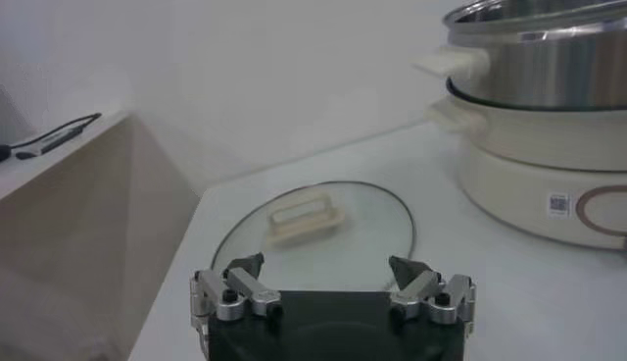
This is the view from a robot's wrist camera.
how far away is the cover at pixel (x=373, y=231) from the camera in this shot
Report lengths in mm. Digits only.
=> 424
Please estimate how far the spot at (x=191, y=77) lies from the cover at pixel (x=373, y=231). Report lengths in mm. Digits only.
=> 442
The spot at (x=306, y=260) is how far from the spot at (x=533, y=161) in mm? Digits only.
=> 270
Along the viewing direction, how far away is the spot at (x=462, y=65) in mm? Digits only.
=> 291
